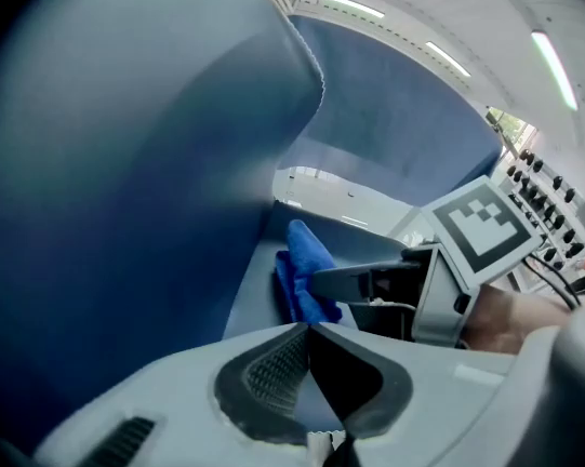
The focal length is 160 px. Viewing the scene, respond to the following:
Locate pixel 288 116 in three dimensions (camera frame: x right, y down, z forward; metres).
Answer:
(-0.009, -0.168, 0.209)

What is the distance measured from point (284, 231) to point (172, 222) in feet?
0.735

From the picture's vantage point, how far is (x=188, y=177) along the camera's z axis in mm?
91

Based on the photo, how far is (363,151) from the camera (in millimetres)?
350

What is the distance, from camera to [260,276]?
240 mm

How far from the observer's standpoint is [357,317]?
0.145m

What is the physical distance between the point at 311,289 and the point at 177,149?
0.159 m

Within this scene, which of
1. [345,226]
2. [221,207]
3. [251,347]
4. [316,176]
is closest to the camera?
[251,347]

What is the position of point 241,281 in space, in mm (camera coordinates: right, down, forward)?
(-74, 69, 226)

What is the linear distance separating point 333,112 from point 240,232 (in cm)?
31.1

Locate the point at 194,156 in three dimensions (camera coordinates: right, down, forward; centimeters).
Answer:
(-6.1, -4.8, 9.0)

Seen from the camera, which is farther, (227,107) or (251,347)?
(227,107)

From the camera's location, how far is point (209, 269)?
137mm

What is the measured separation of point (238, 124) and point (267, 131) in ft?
0.204

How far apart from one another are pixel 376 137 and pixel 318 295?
36.4cm

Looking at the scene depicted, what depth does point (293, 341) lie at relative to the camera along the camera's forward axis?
82 mm

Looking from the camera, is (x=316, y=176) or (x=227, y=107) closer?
(x=227, y=107)

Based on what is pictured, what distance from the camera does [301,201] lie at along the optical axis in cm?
106.2

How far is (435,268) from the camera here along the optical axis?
7.5 cm

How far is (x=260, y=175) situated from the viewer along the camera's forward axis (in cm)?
21.0

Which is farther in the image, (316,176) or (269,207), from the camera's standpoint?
(316,176)

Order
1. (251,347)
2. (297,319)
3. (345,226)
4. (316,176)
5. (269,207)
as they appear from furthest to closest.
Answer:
(316,176)
(345,226)
(269,207)
(297,319)
(251,347)

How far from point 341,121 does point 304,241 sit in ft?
0.960
